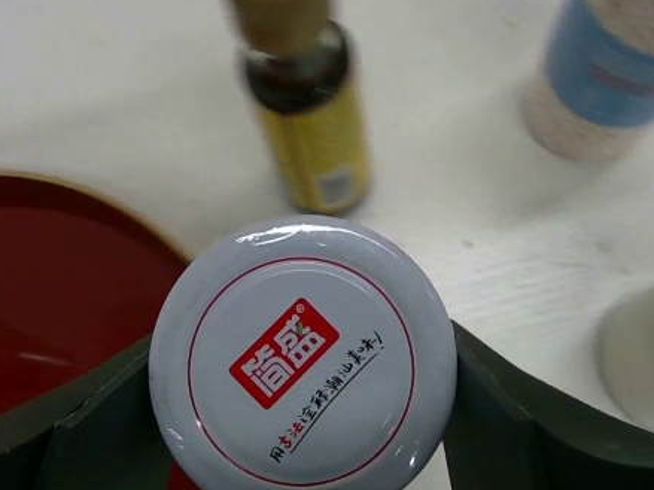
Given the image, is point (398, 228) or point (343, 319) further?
point (398, 228)

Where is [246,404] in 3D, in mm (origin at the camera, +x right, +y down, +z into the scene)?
(-16, 31, 113)

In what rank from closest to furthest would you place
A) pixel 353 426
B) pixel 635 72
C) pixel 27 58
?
pixel 353 426 → pixel 635 72 → pixel 27 58

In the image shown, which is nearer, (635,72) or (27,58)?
(635,72)

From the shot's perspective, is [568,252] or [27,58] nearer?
[568,252]

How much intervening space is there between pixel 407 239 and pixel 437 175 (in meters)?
0.04

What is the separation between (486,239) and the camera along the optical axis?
271 mm

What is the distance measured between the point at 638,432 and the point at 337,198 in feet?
0.61

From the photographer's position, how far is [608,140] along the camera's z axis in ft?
0.82

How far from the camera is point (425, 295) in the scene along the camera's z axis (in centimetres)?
11.8

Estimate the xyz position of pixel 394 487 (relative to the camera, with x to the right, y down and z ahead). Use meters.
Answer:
(0.013, 0.047, 0.112)

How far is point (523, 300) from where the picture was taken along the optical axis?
263 millimetres

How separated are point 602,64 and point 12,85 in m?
0.29

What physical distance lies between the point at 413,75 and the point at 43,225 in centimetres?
19.9

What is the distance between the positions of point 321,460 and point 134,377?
3.9 cm

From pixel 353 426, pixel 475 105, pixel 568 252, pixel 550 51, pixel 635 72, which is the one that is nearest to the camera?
pixel 353 426

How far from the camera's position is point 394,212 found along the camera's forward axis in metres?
0.28

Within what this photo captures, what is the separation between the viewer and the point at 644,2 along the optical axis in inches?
6.92

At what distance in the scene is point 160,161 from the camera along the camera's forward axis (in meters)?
0.30

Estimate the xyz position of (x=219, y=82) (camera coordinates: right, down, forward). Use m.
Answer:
(-0.056, -0.084, 0.305)

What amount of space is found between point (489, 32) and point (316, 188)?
0.14m

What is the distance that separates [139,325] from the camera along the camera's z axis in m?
0.27

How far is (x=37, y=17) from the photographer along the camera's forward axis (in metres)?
0.33
